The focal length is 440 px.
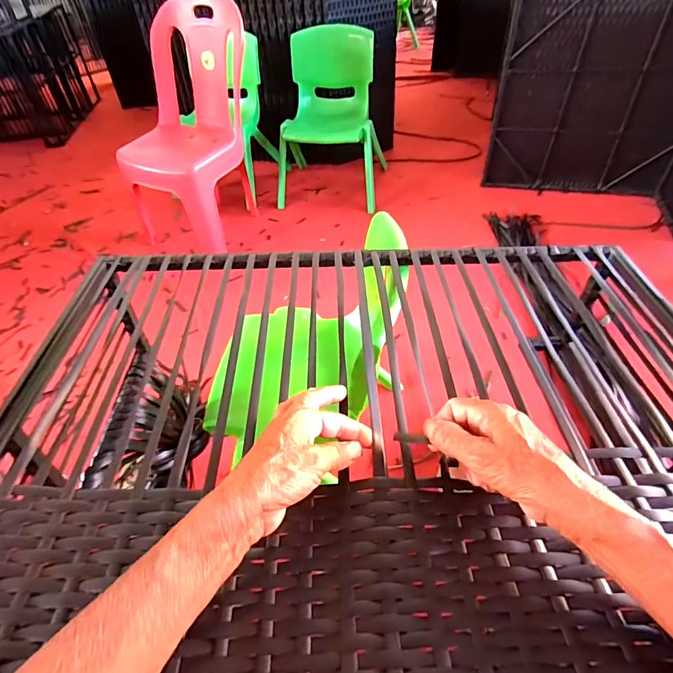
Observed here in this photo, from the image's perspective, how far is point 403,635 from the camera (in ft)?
0.876

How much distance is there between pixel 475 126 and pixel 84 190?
1.760 meters

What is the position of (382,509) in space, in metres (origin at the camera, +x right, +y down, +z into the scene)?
(0.033, 0.125, 0.320)

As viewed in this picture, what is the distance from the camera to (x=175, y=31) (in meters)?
1.328

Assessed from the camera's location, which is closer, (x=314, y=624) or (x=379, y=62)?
(x=314, y=624)

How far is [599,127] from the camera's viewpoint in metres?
1.465

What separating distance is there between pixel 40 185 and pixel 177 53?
3.286 ft

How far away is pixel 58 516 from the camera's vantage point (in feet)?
1.045

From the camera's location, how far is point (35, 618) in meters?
0.273

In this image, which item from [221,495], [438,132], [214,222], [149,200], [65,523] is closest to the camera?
[221,495]

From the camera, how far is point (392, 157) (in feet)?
6.065

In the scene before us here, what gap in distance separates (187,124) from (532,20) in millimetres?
1134

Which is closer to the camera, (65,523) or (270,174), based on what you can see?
(65,523)

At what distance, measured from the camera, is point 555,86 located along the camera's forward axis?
4.674 ft

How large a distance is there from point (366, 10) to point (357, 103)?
1.039ft

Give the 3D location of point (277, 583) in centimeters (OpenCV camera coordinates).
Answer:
(-3.9, 16.2, 29.1)

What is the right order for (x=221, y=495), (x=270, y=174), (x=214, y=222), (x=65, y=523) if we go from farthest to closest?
(x=270, y=174) → (x=214, y=222) → (x=65, y=523) → (x=221, y=495)

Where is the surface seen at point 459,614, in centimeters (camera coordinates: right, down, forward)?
(7.6, 17.2, 27.6)

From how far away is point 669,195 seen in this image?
4.719 feet

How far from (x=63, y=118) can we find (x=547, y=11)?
7.563ft

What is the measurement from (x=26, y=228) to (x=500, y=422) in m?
1.924

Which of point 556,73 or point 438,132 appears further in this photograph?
point 438,132

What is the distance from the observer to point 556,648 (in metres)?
0.264
